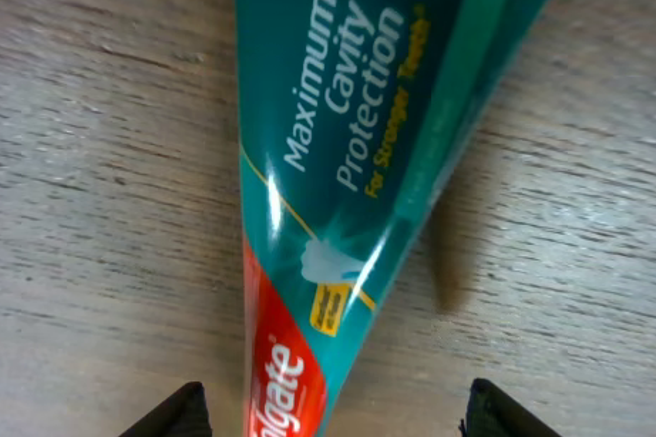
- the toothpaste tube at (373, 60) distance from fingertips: 0.071 m
